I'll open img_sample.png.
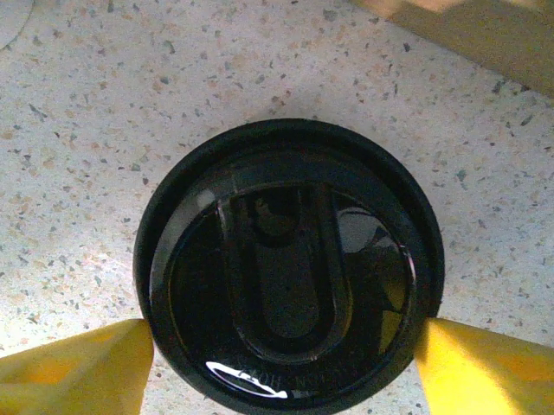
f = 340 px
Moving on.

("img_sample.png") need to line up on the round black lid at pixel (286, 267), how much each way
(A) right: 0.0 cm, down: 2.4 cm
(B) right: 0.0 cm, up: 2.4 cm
B
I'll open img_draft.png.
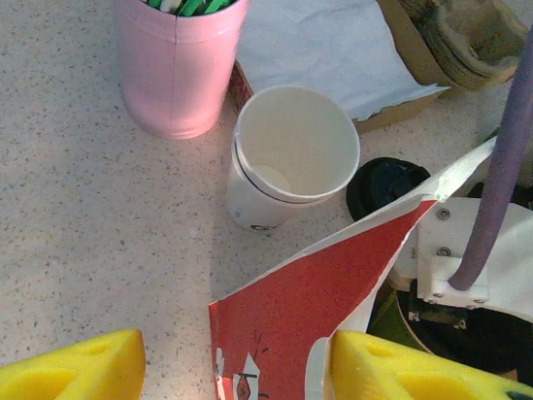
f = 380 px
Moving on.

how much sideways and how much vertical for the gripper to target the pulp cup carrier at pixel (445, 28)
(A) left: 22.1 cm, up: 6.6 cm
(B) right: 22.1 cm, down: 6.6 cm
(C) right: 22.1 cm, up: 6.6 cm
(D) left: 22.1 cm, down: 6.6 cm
C
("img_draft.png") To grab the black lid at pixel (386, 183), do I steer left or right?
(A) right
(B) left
A
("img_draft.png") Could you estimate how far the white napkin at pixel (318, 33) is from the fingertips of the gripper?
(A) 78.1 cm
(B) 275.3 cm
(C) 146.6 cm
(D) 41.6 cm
D
